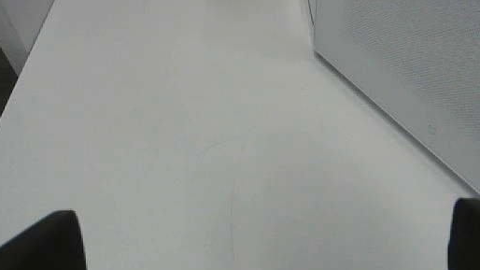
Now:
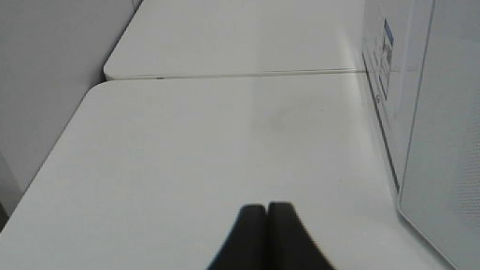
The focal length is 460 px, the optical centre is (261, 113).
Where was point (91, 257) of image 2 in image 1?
[93, 91]
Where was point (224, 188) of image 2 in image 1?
[188, 44]
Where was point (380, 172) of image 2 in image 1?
[305, 28]
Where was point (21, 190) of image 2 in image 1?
[26, 51]
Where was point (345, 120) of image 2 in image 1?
out of view
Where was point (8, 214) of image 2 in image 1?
[16, 72]
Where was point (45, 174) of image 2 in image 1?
[42, 40]
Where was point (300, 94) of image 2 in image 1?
out of view
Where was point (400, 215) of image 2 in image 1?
[315, 52]
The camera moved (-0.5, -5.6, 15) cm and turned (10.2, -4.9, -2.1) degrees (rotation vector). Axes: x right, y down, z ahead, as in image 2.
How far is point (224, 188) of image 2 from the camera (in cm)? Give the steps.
In image 1: (188, 44)
Lens distortion: small
Without the rotation = (188, 44) rotated by (-10.2, 4.9, 2.1) degrees = (230, 125)
Parallax in y = 125 − 188 = -63 px
Pixels from centre = 125 − 113 = 12 px
Depth = (focal length × move down − pixels from centre × move ahead) / parallax = (460 × (-5.6) − 12 × 15) / (-63) = (-2576 − 180) / (-63) = -2756 / (-63) = 43.7 cm
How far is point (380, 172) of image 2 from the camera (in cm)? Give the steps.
In image 1: (305, 28)
Lens distortion: small
Without the rotation = (305, 28) rotated by (-10.2, 4.9, 2.1) degrees = (346, 113)
Parallax in y = 113 − 172 = -59 px
Pixels from centre = 113 − 113 = 0 px
Depth = (focal length × move down − pixels from centre × move ahead) / parallax = (460 × (-5.6) − 0 × 15) / (-59) = (-2576 − 0) / (-59) = -2576 / (-59) = 43.7 cm
